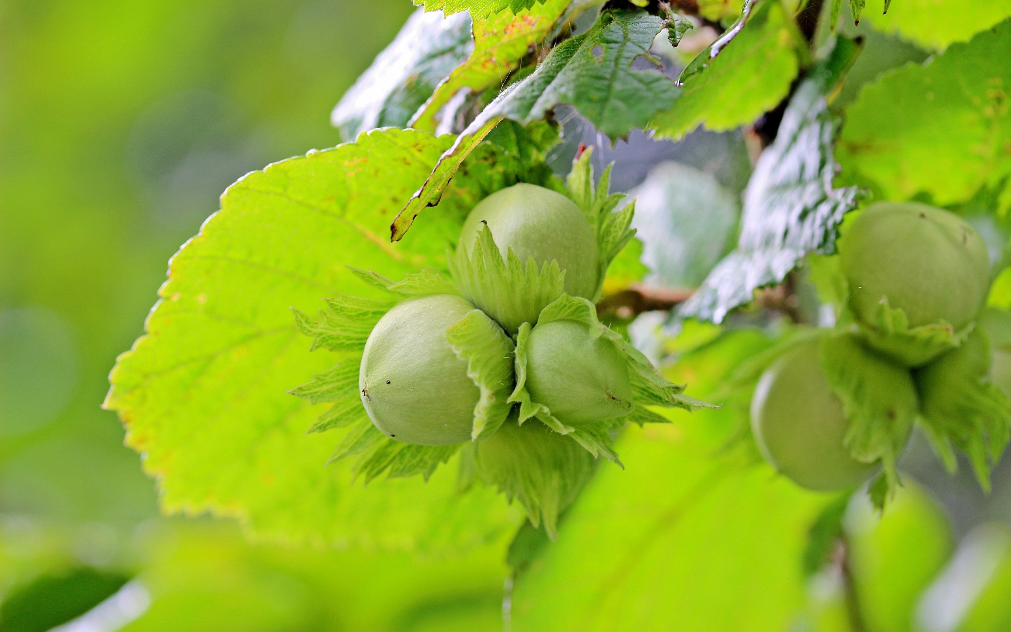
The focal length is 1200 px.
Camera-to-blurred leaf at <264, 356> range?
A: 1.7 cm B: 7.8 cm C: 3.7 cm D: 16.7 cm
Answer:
D
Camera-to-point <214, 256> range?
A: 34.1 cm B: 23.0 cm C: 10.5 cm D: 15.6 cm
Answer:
D
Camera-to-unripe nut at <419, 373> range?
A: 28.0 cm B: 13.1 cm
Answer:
B
